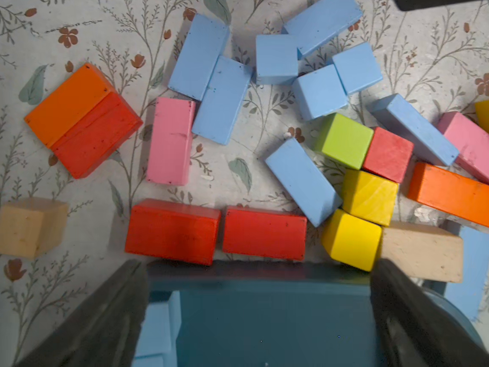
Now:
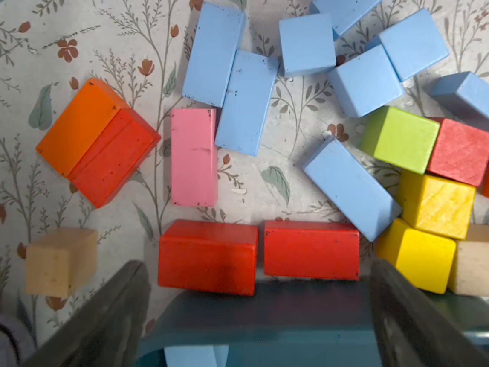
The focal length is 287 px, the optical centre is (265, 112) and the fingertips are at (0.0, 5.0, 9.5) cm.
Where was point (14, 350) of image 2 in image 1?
out of view
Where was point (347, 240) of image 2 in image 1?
[296, 224]
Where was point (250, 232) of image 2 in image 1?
[214, 213]
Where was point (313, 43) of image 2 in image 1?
[281, 57]
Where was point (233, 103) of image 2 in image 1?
[211, 98]
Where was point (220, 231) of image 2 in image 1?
[186, 210]
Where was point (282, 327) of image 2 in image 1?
[234, 277]
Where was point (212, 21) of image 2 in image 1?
[201, 30]
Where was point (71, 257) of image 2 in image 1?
[43, 221]
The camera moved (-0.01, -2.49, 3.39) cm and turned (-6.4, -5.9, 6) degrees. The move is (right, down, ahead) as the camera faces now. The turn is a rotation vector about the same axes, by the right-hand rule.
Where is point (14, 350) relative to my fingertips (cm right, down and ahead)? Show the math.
In image 1: out of view, so can't triangulate
Estimated depth ~ 18.4 cm
Right of the camera ~ -16.1 cm
Down from the camera ~ 14.5 cm
From the fingertips = (right, down, depth) - fingertips = (-16.1, 14.5, 18.4) - (0.0, 5.0, 9.5) = (-16.1, 9.5, 8.9) cm
Between the fingers? no
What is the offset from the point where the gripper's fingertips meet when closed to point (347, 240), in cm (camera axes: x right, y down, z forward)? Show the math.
In image 1: (296, 224)
Lens distortion: small
Corrected for the turn = (296, 224) rotated by (6.4, 5.9, -6) degrees = (334, 185)
Shift in y = 185 - 240 = -55 px
Pixels from centre = 185 - 112 = 73 px
Depth = (focal length * move down - pixels from centre * move ahead) / shift = (287 * (-2.49) - 73 * 3.39) / (-55) = (-714.63 - 247.47) / (-55) = -962.1 / (-55) = 17.5 cm
Right of the camera ~ 5.0 cm
Down from the camera ~ 7.3 cm
From the fingertips = (right, down, depth) - fingertips = (5.0, 7.3, 17.5) - (0.0, 5.0, 9.5) = (5.0, 2.3, 8.0) cm
Between the fingers? no
